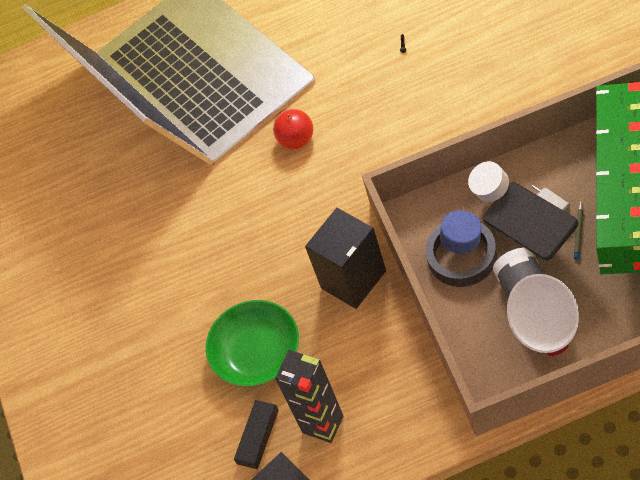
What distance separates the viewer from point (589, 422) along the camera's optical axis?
99.97 inches

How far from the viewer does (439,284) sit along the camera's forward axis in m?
1.994

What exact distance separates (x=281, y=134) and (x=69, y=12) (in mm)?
477

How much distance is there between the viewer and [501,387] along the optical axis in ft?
6.226

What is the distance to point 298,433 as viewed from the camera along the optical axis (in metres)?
1.921

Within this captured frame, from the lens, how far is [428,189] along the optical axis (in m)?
2.076

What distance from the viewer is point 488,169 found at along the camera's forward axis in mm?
2003

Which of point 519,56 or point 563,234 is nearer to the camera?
point 563,234

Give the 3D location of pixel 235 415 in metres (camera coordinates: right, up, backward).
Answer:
(-0.115, -0.239, -1.952)

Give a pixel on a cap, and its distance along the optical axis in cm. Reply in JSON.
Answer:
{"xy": [488, 181], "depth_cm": 199.5}

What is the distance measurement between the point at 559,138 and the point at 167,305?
2.025 ft

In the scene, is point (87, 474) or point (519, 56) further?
point (519, 56)

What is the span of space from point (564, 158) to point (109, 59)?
2.469 feet

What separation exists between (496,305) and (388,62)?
1.517 ft

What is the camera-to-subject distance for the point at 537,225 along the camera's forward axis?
1937 mm

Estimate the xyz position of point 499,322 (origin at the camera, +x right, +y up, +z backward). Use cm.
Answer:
(24.4, -11.2, -194.7)

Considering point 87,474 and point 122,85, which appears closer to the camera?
point 87,474

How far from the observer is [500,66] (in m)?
2.168
